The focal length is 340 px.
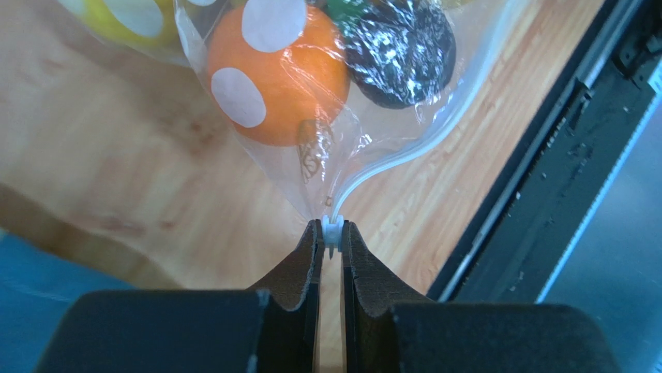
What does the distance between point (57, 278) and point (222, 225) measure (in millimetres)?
108

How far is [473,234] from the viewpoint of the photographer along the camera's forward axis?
375mm

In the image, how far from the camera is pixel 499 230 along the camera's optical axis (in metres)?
0.385

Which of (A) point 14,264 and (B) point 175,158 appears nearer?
(A) point 14,264

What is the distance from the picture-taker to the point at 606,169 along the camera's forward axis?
430mm

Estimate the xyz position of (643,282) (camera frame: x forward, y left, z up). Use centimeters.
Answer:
(50.4, -46.7, -14.1)

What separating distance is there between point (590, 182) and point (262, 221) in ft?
1.349

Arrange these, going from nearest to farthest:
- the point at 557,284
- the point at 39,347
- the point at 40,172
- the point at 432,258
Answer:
the point at 39,347 < the point at 40,172 < the point at 432,258 < the point at 557,284

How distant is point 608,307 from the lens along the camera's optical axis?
483 mm

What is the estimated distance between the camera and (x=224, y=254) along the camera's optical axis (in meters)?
0.277

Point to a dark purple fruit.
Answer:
(400, 48)

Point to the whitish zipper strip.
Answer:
[388, 163]

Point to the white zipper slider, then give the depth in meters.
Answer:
[332,232], 0.132 meters

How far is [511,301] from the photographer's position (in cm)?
40.2

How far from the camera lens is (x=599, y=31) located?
0.395 m

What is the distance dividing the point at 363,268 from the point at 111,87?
0.232 metres

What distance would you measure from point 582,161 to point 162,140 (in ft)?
1.527

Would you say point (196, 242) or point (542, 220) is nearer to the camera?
point (196, 242)

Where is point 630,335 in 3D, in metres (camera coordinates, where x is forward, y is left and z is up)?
(0.517, -0.457, -0.227)

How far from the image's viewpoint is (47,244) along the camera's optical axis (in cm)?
23.2
